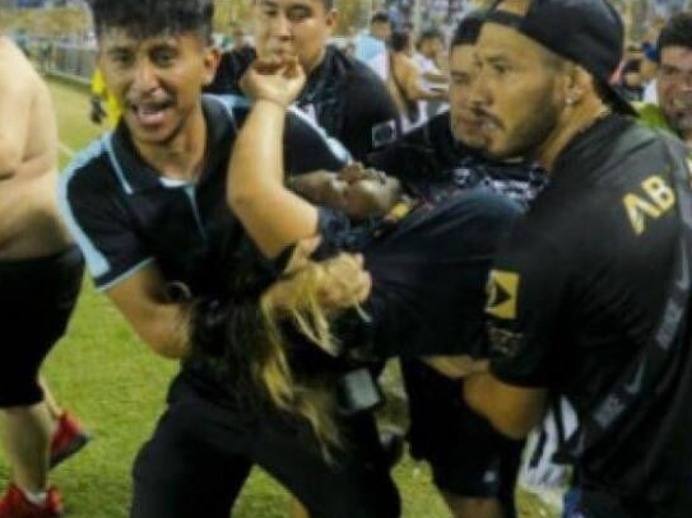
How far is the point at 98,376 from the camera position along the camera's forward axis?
19.2 ft

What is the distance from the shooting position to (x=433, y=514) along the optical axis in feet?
13.8

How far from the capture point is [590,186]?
1.71 m

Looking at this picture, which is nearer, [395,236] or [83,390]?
[395,236]

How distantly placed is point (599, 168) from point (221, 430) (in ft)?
4.28

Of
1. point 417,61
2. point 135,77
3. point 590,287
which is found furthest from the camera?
point 417,61

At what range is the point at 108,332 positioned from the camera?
265 inches

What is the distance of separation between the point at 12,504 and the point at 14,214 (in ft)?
4.23

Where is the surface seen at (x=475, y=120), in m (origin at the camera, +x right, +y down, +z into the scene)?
(0.26, -0.28, 1.88)

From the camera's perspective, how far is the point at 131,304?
2.40 m

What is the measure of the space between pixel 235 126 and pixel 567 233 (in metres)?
1.22

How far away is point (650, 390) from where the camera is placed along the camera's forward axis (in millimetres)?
1778

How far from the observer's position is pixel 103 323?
6930mm

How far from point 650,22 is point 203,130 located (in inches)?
520

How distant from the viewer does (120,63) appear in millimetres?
2434

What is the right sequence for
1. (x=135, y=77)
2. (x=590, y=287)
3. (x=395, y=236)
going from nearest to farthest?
(x=590, y=287) → (x=395, y=236) → (x=135, y=77)

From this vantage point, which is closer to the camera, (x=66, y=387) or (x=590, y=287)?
(x=590, y=287)

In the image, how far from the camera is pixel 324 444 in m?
2.39

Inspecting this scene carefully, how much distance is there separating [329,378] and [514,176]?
1.13 m

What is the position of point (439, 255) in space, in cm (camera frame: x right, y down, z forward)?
(19, -1, 196)

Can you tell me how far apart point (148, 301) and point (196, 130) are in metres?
0.49

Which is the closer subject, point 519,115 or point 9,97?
point 519,115

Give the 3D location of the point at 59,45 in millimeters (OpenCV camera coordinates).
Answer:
(-9955, -7412, 31653)
